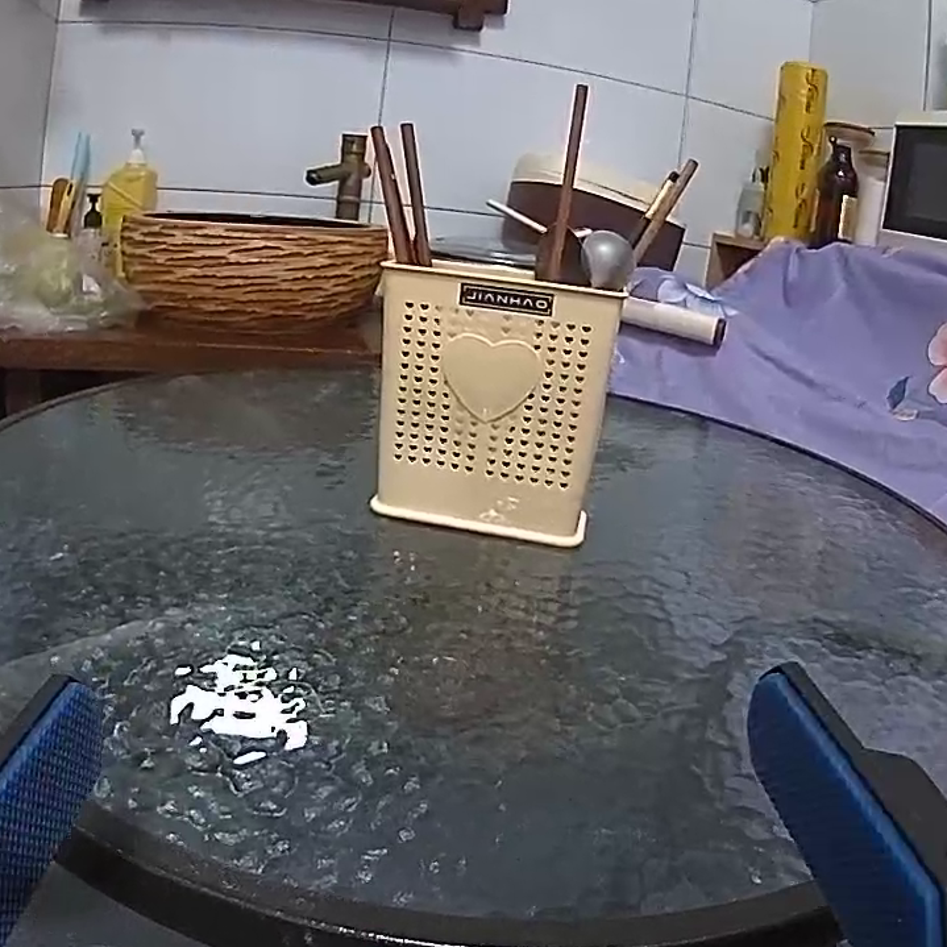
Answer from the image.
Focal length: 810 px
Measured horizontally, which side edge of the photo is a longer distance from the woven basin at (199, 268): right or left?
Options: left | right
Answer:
right
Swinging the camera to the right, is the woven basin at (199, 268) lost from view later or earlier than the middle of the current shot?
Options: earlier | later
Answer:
earlier
